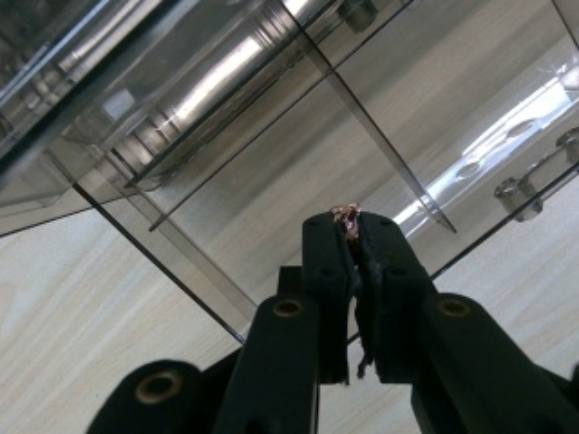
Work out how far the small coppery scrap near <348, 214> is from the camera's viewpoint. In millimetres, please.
Around 120mm.
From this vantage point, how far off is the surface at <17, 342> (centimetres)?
Around 18.6cm.
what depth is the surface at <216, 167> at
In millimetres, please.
Around 168mm.
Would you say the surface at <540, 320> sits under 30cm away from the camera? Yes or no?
Yes.
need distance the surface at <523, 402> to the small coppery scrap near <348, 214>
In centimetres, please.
Around 7.8cm.
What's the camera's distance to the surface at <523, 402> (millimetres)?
Around 48mm.
